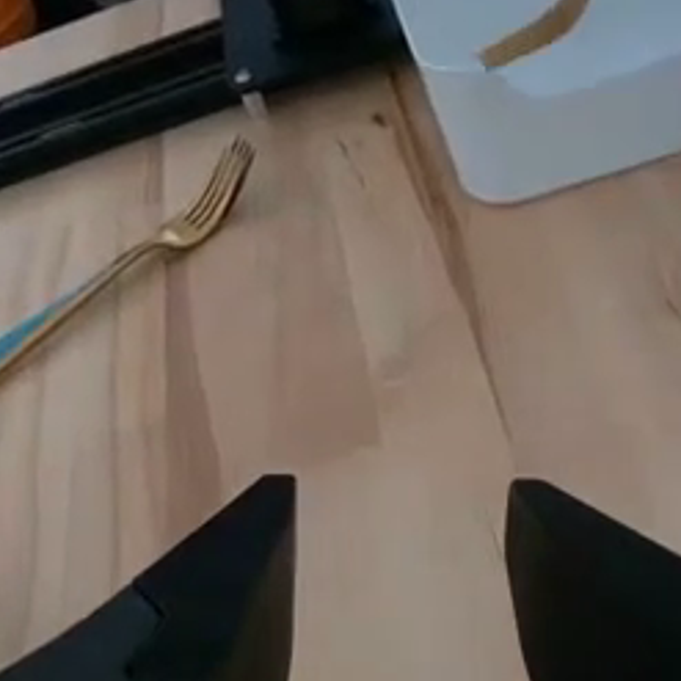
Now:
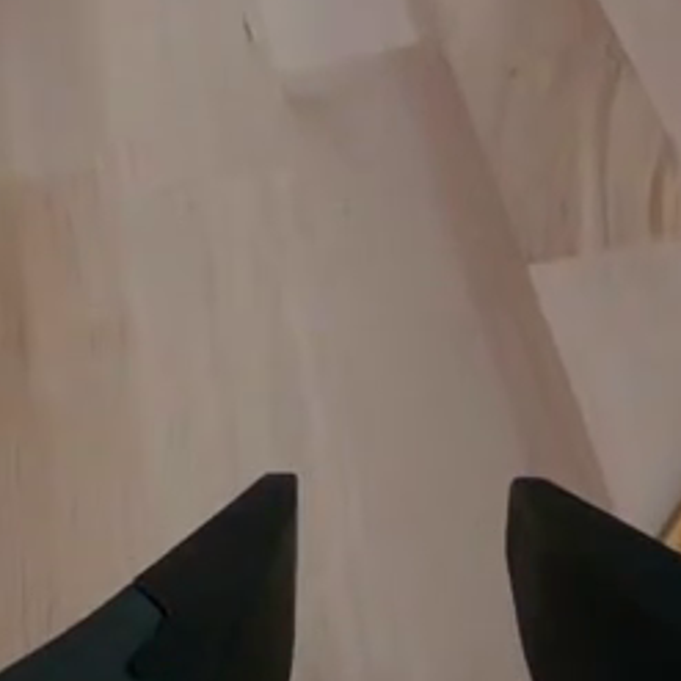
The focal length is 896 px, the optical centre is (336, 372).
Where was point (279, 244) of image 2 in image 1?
out of view
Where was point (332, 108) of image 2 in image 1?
out of view
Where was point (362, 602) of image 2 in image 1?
out of view
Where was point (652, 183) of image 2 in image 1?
out of view
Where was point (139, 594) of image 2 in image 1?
on the gripper
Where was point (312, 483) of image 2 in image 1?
out of view
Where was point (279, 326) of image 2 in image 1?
out of view
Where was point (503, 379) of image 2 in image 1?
out of view
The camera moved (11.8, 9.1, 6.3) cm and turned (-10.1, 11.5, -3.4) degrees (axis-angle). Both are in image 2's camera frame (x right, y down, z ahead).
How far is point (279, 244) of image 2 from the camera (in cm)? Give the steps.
Match in image 1: out of view, so can't triangulate
Estimated depth ≈ 22.0 cm
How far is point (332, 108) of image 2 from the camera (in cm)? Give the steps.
Match in image 1: out of view, so can't triangulate
Estimated depth ≈ 24.1 cm
